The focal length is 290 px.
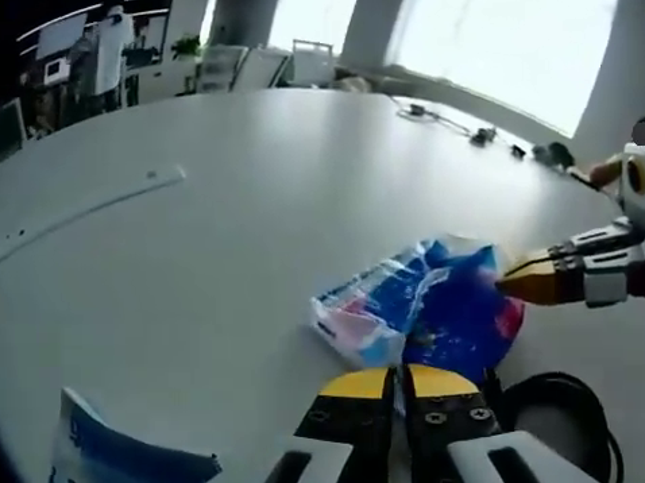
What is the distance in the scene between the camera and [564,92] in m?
1.175

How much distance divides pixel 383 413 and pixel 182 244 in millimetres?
195

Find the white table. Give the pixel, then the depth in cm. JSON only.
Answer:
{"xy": [228, 224], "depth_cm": 24.0}

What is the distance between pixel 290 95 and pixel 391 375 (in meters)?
0.861

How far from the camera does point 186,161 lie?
336 millimetres

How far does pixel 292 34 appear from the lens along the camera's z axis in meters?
3.003

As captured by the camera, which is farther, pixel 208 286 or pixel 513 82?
pixel 513 82

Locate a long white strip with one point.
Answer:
[80,215]

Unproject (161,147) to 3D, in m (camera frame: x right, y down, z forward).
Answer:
(-0.254, -0.138, 0.368)

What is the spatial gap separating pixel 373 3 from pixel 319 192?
277.2 centimetres

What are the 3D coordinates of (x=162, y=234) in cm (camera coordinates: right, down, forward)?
(-14.0, -0.7, 21.8)

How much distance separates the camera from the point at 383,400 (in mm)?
83

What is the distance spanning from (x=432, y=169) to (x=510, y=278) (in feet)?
0.976

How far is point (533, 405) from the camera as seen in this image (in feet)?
0.382

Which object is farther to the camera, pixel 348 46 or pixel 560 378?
pixel 348 46

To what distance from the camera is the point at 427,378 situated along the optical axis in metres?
0.093

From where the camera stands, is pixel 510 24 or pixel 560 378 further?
pixel 510 24

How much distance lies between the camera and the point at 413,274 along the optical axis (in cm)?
17.3

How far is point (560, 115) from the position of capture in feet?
4.143
